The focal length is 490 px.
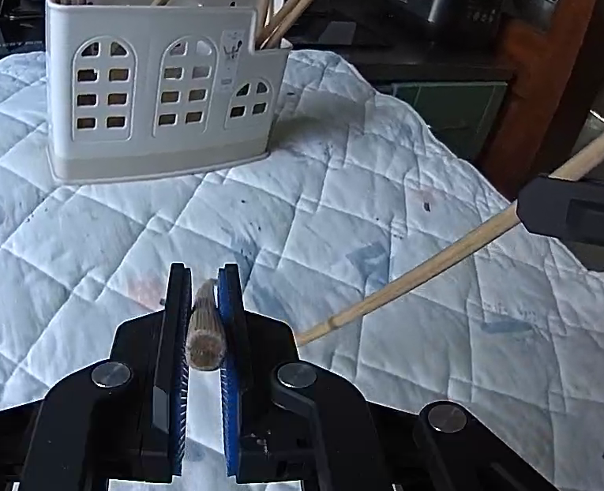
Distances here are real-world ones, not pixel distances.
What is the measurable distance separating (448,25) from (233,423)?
1.027 metres

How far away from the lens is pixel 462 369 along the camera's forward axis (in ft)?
1.015

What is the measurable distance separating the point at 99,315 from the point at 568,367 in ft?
1.095

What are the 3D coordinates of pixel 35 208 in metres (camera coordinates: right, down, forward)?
(-0.189, -0.022, 0.312)

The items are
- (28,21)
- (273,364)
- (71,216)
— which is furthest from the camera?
(28,21)

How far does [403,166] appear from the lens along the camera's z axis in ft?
1.579

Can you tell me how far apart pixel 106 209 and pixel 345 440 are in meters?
0.303

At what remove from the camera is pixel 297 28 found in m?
0.822

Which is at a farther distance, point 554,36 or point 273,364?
point 554,36

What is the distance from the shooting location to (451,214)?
44.0cm

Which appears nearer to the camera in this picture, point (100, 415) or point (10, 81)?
point (100, 415)

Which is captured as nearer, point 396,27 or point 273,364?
point 273,364

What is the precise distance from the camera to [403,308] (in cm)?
33.8

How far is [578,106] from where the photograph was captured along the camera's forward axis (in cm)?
107.3

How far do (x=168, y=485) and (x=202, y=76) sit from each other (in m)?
0.274

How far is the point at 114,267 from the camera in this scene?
0.972 ft

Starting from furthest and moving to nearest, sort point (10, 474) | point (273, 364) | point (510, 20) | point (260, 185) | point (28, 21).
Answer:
point (510, 20) → point (28, 21) → point (260, 185) → point (273, 364) → point (10, 474)

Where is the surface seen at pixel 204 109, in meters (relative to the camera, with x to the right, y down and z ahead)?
(-0.074, -0.104, 0.358)

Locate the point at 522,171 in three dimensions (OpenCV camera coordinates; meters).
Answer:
(0.559, -0.159, 1.127)

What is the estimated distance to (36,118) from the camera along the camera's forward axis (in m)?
0.388

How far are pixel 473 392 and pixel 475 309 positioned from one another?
0.257ft

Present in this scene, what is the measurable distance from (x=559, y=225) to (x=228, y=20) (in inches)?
10.44

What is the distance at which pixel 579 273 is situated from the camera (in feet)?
1.363
